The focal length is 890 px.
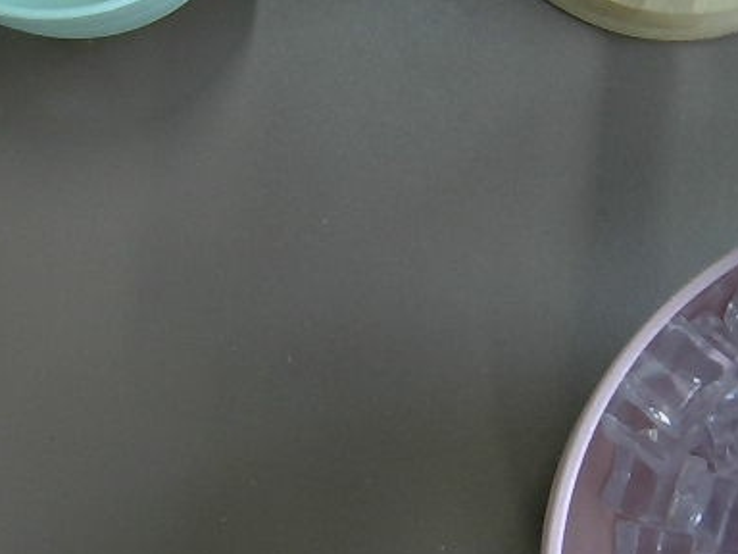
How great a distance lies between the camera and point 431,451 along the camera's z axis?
1.021 ft

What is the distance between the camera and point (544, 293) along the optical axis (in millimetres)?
322

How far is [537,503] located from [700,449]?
65 millimetres

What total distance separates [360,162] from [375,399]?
86 millimetres

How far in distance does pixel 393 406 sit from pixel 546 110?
0.122m

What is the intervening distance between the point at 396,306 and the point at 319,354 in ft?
0.107

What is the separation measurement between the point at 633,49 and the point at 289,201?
0.139 m

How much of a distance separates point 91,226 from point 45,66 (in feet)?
0.211

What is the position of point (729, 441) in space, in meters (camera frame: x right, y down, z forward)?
(0.103, 0.047, 0.259)

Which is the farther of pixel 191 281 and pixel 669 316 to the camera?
pixel 191 281

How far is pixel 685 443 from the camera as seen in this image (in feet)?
0.869

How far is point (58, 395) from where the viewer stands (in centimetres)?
31.1

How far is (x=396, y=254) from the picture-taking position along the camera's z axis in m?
0.323

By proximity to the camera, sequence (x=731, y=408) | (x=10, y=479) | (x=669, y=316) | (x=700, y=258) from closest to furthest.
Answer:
(x=669, y=316) < (x=731, y=408) < (x=10, y=479) < (x=700, y=258)

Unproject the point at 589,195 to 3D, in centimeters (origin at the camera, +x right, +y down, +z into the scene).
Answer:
(7.9, -2.9, 32.8)

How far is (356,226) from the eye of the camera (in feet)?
1.063

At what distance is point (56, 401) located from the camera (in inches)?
12.22

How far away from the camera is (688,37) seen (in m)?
0.337

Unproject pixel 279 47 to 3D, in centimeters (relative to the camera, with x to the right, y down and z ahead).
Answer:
(-3.4, -8.6, 33.5)

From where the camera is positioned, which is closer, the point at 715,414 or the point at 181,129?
the point at 715,414

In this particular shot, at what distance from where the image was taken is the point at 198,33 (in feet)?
1.100

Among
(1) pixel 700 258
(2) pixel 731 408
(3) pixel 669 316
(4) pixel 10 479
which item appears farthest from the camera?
(1) pixel 700 258
